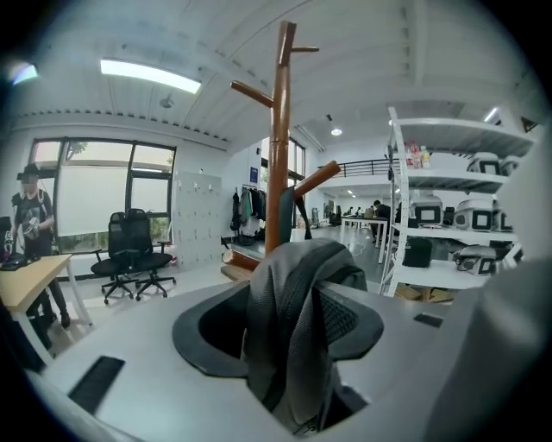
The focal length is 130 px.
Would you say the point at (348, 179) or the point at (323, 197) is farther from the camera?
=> point at (323, 197)
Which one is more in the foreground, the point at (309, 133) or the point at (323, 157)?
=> point at (309, 133)
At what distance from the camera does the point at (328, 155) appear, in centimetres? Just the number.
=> 644
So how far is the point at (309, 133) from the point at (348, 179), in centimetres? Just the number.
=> 291
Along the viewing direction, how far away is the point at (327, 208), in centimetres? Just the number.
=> 658
